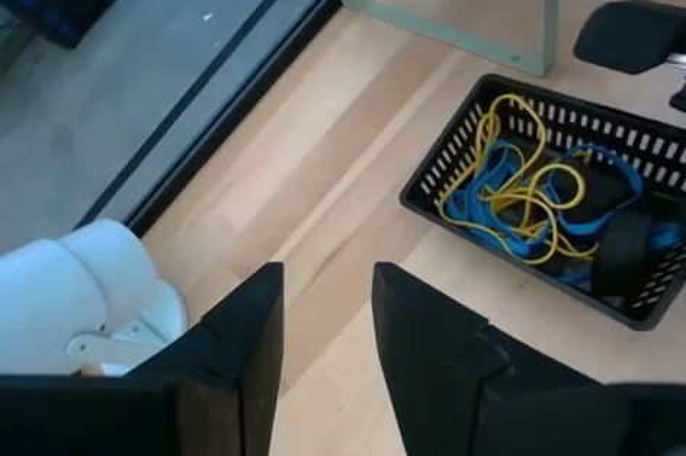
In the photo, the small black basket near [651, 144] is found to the right of the gripper.
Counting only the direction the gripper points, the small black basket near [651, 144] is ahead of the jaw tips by 17 cm.
